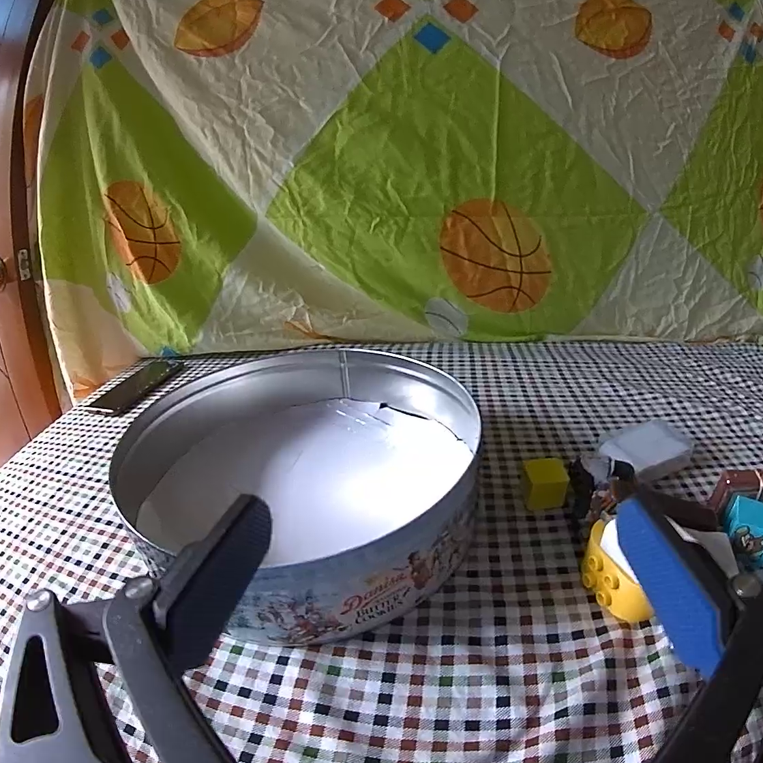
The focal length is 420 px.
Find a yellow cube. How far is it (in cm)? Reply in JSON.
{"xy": [545, 483], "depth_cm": 27.4}
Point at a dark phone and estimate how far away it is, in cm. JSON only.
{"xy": [131, 387], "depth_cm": 45.3}
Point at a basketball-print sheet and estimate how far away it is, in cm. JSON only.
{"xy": [427, 172], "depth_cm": 48.2}
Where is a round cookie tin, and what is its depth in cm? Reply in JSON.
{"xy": [380, 585], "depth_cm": 18.0}
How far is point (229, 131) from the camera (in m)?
0.429
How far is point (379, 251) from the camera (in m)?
0.527
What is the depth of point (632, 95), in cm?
44.9
